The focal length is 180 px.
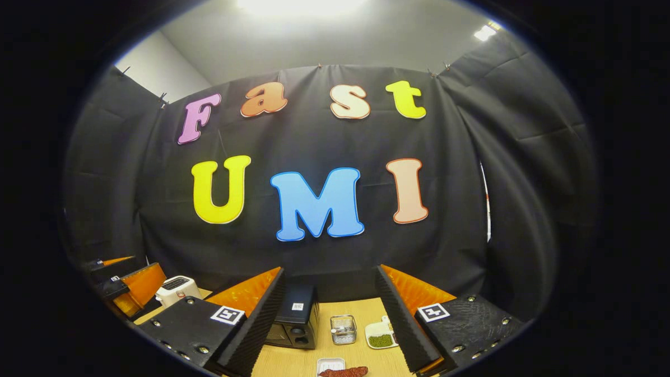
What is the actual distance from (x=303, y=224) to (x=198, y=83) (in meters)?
1.830

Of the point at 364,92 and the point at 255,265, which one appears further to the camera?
the point at 364,92

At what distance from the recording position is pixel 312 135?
2.360ft

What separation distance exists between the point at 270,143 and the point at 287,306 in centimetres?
68.3

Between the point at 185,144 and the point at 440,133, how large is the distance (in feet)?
4.236

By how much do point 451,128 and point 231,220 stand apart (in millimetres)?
1136

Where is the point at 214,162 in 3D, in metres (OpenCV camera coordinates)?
(-0.537, -0.137, 0.668)

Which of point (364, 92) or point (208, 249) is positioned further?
point (364, 92)

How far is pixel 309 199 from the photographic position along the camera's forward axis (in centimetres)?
68.2

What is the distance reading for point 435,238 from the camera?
680 millimetres

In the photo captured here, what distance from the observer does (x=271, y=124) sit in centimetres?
71.4

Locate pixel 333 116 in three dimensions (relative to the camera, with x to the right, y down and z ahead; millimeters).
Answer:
(-4, -362, 740)

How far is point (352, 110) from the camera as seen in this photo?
0.749 m

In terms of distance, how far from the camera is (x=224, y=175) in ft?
2.193

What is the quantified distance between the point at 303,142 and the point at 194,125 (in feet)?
2.041

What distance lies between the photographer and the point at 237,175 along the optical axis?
67.0 centimetres

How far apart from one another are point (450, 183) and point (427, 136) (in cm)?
26.8

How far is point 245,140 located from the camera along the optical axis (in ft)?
2.279

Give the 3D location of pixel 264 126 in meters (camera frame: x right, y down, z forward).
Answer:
(-0.308, -0.313, 0.710)

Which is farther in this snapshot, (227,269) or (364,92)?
(364,92)

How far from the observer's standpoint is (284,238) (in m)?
0.654
